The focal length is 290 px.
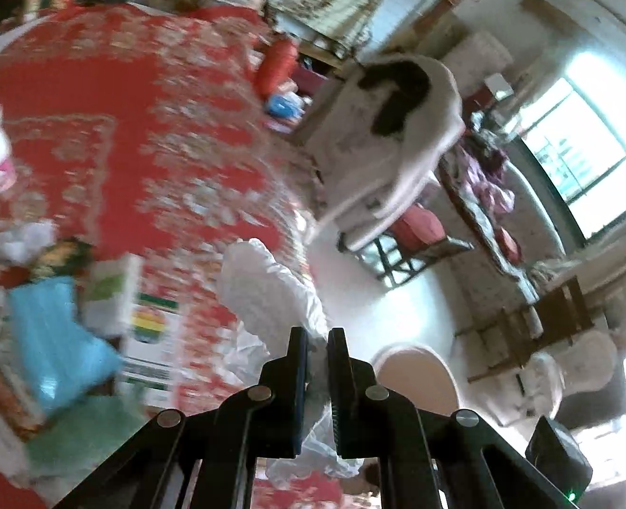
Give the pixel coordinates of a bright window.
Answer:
(601, 147)

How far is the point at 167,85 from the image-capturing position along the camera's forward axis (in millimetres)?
434

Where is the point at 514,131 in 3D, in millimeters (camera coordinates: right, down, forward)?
(2281, -1424, 2543)

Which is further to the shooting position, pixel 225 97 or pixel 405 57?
pixel 405 57

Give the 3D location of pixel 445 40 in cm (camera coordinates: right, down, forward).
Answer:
(152.4, -251.8, 248.7)

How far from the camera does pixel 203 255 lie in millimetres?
316

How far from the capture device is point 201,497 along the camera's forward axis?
39mm

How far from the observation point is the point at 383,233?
1.739 m

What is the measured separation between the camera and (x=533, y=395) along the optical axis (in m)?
1.640

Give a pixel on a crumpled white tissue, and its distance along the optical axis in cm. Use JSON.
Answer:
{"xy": [272, 290], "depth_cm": 13.5}

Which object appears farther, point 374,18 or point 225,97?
point 374,18

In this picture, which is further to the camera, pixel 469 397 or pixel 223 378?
pixel 469 397

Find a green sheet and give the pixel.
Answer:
[82, 432]

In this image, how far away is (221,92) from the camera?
1.647ft

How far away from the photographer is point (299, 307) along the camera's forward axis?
0.129 m

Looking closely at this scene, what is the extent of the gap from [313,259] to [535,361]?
181.1 centimetres

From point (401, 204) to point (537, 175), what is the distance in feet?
9.537

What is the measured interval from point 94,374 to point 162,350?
67 mm

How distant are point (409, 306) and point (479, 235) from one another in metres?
0.919

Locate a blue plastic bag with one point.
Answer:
(53, 337)

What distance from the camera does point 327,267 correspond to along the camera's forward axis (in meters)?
1.470
